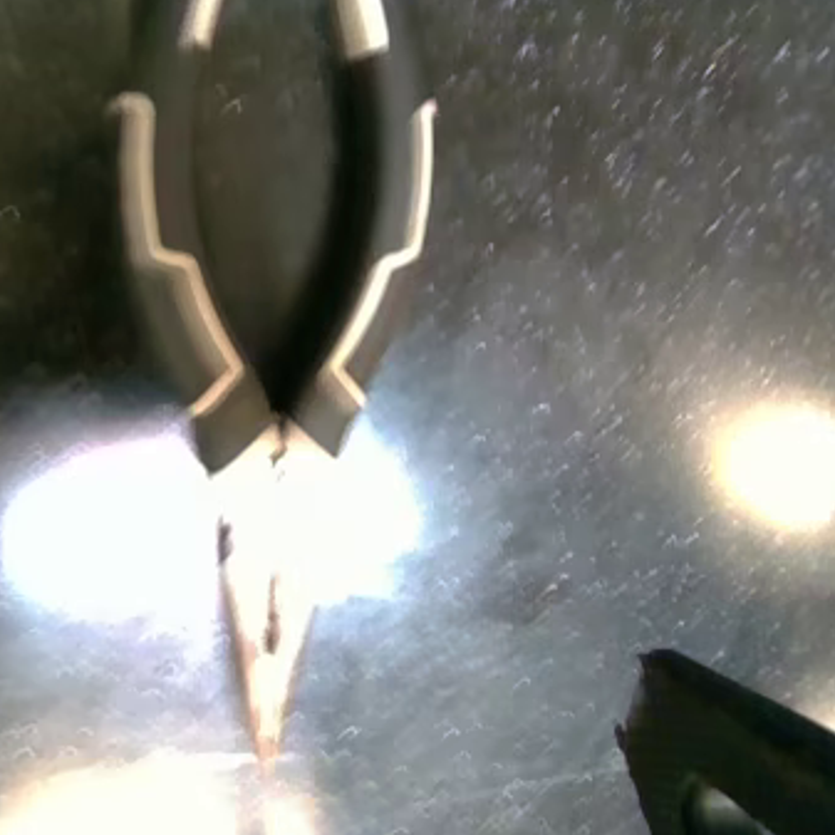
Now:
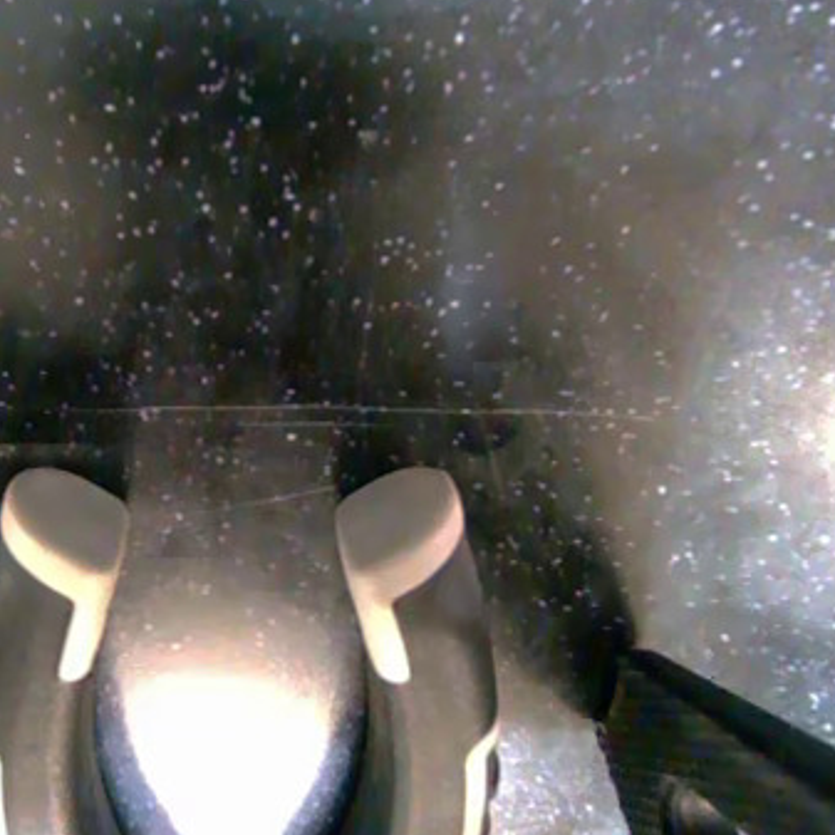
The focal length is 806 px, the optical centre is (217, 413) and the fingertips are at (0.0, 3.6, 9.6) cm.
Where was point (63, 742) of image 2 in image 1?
[196, 117]
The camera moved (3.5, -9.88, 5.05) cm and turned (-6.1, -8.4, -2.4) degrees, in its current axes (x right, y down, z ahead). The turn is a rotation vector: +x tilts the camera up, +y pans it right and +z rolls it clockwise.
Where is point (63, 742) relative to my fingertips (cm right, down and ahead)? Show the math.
In image 1: (196, 117)
Lens distortion: small
With the camera's turn undone = (196, 117) rotated by (6.1, 8.4, 2.4) degrees = (332, 14)
Disparity in y = 14 − 742 = -728 px
Pixels from centre = 14 − 413 = -399 px
Depth = (focal length × move down − pixels from centre × move ahead) / disparity = (806 × (-9.88) − (-399) × 5.05) / (-728) = (-7963.28 − (-2014.95)) / (-728) = -5948.33 / (-728) = 8.2 cm
Right of the camera = (x − centre x) × depth / focal length = (63 − 217) × 8.2 / 806 = -1.6 cm
Down from the camera = (y − centre y) × depth / focal length = (742 − 413) × 8.2 / 806 = 3.3 cm
Offset = (right, down, depth) − fingertips = (-1.6, 3.3, 8.2) − (0.0, 3.6, 9.6) = (-1.6, -0.3, -1.4) cm
Between the fingers? yes
